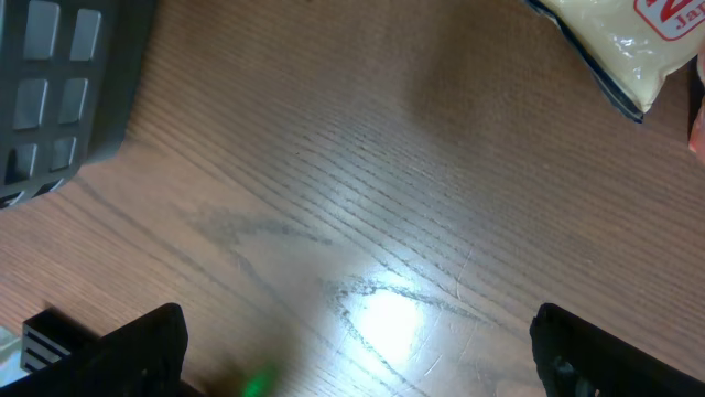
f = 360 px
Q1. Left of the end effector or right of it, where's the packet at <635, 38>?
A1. Horizontally, the packet at <635, 38> is offset from the gripper to the right.

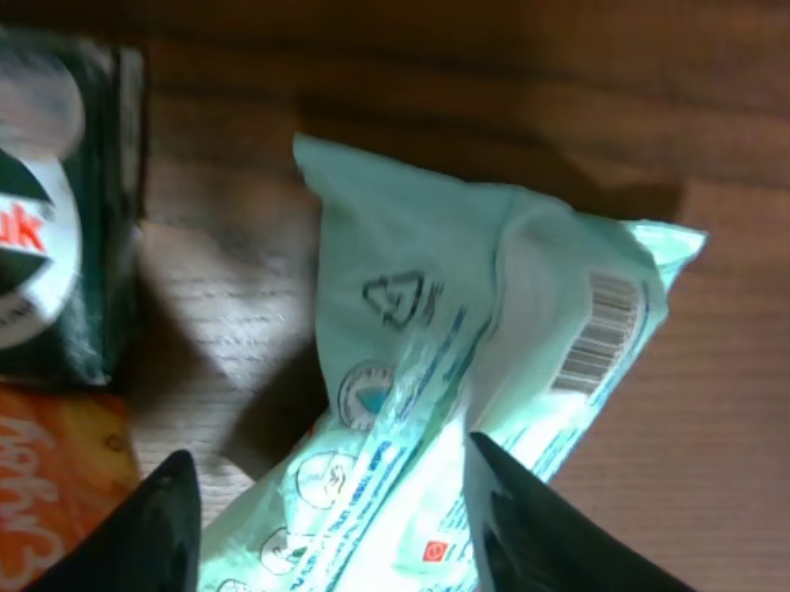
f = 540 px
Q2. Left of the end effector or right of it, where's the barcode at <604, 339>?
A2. Horizontally, the barcode at <604, 339> is offset from the gripper to the right.

